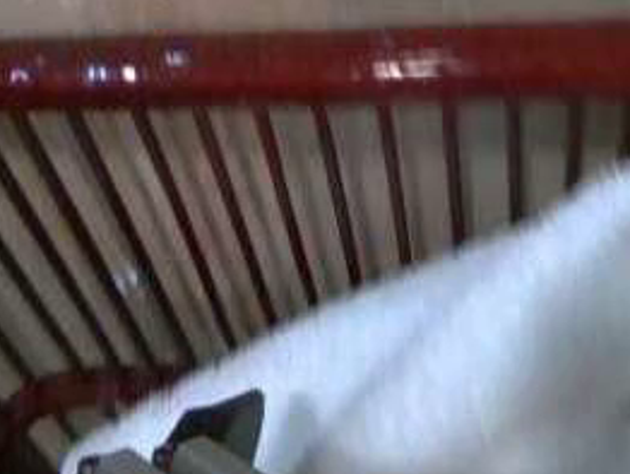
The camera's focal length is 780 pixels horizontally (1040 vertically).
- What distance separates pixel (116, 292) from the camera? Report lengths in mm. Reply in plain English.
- Pixel (116, 292) sits 316mm from the camera.
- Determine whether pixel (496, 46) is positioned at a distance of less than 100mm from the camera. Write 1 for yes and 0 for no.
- 0
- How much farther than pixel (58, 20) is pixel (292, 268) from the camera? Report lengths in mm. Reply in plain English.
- The camera's distance to pixel (292, 268) is greater than its distance to pixel (58, 20) by 52mm.
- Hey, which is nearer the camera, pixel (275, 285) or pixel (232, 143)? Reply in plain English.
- Measured from the camera, the closer of pixel (275, 285) and pixel (232, 143) is pixel (232, 143).
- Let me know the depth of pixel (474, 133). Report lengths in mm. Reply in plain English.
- The distance from the camera to pixel (474, 133) is 231mm.
